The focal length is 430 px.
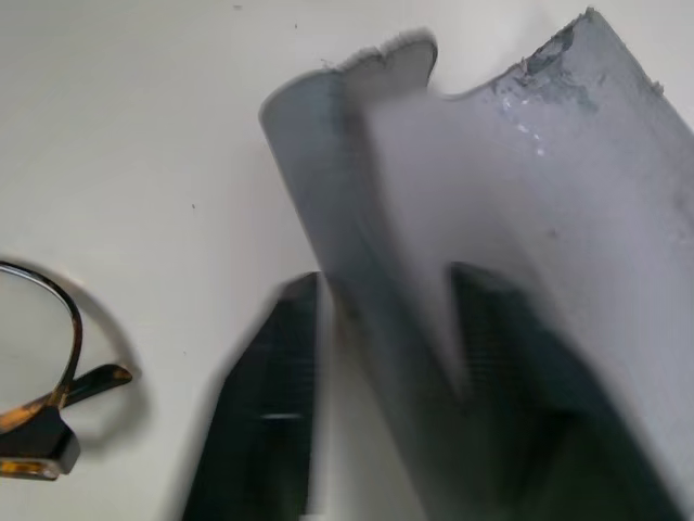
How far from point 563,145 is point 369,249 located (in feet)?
0.211

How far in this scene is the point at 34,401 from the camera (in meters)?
0.105

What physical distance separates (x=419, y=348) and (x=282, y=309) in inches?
1.19

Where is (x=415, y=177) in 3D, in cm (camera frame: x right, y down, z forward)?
(2.0, -2.2, 11.5)

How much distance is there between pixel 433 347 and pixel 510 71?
0.297 feet

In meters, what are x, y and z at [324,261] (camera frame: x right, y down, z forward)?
(-0.004, 0.000, 0.103)

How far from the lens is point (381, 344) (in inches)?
3.60

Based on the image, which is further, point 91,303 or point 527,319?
point 91,303

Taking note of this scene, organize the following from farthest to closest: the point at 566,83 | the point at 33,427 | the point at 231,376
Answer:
the point at 566,83
the point at 33,427
the point at 231,376

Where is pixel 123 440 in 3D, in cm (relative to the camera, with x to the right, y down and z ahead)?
(-5.5, 4.5, 10.7)

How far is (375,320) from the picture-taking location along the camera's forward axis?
0.308ft

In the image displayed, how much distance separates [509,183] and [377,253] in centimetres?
4.5

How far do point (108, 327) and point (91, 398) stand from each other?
0.061 feet

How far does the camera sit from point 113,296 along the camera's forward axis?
0.389ft

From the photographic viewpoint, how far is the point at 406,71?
0.131 metres

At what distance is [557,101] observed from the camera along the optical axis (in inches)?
4.98

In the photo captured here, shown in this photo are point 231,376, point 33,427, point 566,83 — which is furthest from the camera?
point 566,83

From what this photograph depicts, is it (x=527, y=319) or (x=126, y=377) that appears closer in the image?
(x=527, y=319)

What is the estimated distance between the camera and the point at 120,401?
0.360ft

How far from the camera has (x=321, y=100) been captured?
0.116m

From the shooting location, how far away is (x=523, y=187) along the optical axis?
11.7cm

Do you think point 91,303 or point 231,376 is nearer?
point 231,376

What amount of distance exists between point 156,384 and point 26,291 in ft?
0.143
